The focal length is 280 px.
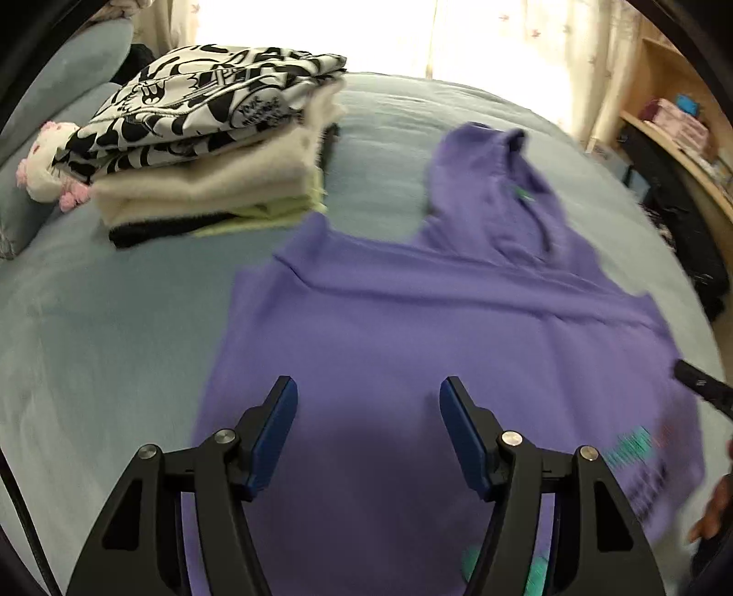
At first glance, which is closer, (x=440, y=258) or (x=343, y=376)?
(x=343, y=376)

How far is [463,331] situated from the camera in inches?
6.50

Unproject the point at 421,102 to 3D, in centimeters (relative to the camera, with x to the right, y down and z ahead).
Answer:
(11.8, -44.9, 48.2)

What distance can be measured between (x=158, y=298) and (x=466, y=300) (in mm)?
221

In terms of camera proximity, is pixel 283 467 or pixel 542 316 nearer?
pixel 283 467

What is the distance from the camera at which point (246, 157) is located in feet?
0.564

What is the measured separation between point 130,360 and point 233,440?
138mm

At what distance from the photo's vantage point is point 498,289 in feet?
0.622

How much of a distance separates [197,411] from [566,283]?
29.6 cm

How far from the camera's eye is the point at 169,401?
130 mm

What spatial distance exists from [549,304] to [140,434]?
11.60 inches

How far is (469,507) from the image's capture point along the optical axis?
10.8 centimetres

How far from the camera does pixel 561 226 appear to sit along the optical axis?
0.248 metres

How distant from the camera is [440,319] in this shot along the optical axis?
16.8cm

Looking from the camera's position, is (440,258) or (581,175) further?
(581,175)

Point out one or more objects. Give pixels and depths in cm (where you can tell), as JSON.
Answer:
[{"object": "purple hoodie", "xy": [412, 330], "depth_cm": 16.2}, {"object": "pale blue bed", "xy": [92, 321]}, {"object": "white plush toy", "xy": [46, 165]}]

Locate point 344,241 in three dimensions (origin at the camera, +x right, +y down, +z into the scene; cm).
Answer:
(-1.6, -4.9, 19.5)

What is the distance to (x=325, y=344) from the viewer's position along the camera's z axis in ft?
0.499
